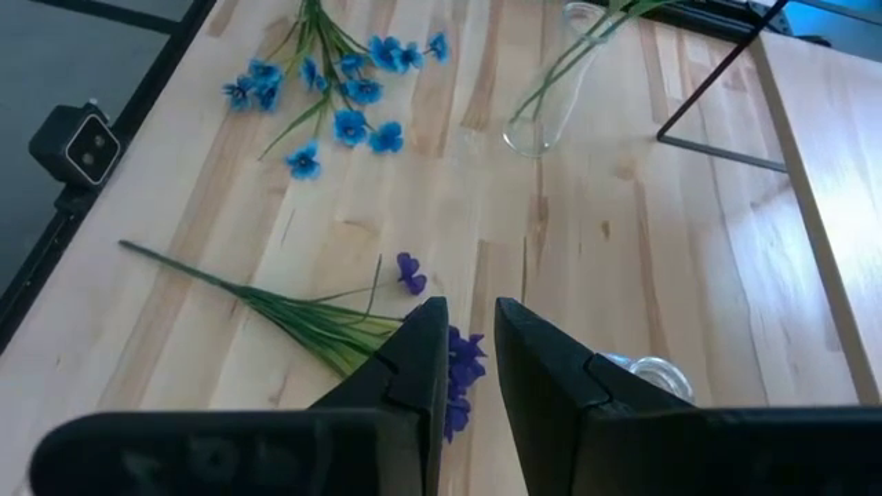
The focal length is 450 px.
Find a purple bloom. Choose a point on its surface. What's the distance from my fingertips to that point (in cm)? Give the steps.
Where the fingertips would meet: at (482, 321), depth ≈ 10.9 cm
Purple bloom: at (415, 280), depth ≈ 37.4 cm
Forward = object depth - fingertip depth = 37.4 - 10.9 = 26.5 cm
Right of the fingertips ≈ -3.0 cm
Down from the fingertips ≈ 1.1 cm
Distance = sqrt(forward^2 + right^2 + down^2) = sqrt(26.5^2 + (-3.0)^2 + 1.1^2) = 26.7 cm
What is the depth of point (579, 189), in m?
0.461
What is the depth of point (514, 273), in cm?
40.2
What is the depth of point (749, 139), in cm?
55.1
